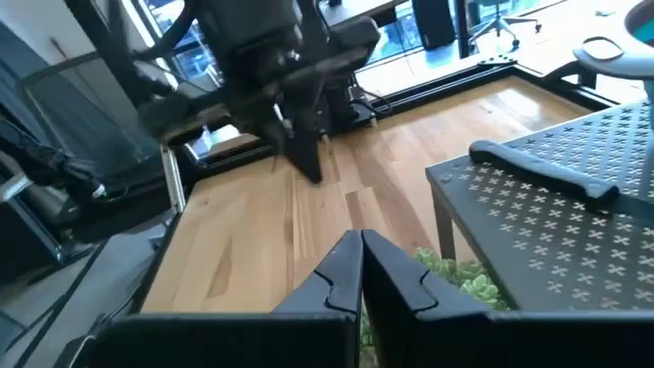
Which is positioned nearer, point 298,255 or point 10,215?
point 298,255

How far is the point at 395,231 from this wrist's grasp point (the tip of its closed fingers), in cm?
33.4

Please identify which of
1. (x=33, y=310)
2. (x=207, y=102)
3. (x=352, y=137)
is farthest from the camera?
(x=33, y=310)

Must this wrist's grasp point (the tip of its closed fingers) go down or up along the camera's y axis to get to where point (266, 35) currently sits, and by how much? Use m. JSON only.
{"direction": "up", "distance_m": 0.113}

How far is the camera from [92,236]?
1.457 metres

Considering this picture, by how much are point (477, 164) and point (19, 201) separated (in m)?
2.889

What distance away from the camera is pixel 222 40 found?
21.4cm

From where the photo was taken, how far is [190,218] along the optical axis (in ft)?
2.041

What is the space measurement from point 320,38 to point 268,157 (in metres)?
0.499

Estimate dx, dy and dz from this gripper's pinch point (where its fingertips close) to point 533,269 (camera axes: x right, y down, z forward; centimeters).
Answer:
(10.2, 2.9, 7.6)

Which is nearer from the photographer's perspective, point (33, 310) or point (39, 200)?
point (33, 310)

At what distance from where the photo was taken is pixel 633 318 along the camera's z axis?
0.114 feet

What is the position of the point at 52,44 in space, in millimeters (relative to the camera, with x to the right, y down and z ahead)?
(-2361, -1172, 2754)

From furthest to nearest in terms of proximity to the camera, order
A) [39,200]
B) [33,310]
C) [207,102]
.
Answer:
[39,200], [33,310], [207,102]

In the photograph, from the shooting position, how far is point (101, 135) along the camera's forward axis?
1.690 metres

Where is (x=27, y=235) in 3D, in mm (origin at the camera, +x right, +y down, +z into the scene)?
(-2044, 342, 2186)

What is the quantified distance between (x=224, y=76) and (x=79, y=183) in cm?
69.1

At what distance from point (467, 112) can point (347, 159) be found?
242 mm

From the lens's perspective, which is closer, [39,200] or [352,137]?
[352,137]

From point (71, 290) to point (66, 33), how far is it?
7.014 ft

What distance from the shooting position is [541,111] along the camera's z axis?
550mm

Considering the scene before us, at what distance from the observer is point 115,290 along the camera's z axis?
1.906 meters

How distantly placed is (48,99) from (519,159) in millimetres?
2000

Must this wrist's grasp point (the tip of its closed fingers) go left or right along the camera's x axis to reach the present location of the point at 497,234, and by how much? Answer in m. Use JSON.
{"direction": "right", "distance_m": 0.094}

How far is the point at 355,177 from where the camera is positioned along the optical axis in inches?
22.11

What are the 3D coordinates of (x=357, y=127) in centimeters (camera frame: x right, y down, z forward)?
(4.9, -12.0, 69.8)

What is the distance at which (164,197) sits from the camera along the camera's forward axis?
0.760 m
